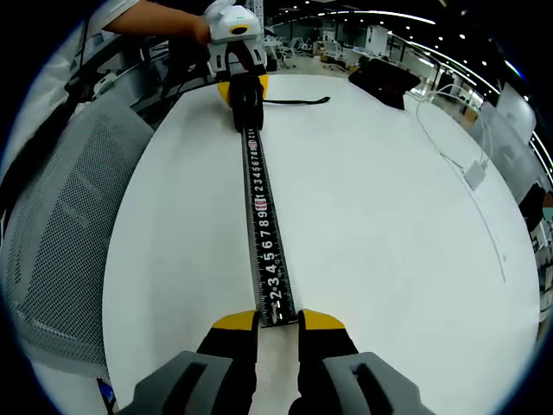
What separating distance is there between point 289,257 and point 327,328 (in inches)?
3.08

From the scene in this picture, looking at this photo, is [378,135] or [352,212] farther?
[378,135]

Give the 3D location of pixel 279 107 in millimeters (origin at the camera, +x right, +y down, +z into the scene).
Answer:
(1, -208, 297)

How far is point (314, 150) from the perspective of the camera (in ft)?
0.740

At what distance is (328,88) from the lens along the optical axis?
37.2 centimetres

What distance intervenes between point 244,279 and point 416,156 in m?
0.317

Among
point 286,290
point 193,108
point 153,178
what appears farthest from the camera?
point 193,108

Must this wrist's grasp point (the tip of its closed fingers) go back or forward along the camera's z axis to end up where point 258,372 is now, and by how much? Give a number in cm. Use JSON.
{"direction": "back", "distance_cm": 2.3}

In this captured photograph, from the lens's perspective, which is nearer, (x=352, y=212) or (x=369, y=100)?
(x=352, y=212)

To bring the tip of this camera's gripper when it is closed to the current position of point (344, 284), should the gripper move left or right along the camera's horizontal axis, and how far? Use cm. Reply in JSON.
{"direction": "right", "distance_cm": 5.1}

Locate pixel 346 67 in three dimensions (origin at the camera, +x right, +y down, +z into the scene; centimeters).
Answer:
(141.9, -320.4, 269.1)

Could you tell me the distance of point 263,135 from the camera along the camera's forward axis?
24.5 centimetres

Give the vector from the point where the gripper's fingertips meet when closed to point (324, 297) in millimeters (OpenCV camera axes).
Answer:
(32, 2, 9)

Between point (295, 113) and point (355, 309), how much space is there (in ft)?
0.995

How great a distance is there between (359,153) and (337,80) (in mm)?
398

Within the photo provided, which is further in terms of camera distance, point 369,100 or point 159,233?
point 369,100

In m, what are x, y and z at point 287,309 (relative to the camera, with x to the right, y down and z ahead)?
(0.006, 0.063, 0.115)

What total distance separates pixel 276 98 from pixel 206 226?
31.5cm

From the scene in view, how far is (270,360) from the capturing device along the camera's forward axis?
4.24 inches

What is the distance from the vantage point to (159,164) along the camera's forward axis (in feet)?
0.730

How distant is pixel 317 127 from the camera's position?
0.257m

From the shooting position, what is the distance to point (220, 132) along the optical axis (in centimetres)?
25.5

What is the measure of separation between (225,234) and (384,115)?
0.397 meters

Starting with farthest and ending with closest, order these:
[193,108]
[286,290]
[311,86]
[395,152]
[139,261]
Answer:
[311,86]
[193,108]
[395,152]
[139,261]
[286,290]

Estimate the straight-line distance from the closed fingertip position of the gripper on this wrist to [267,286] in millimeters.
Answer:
18

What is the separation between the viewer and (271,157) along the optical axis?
0.712ft

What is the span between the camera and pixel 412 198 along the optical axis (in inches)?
7.32
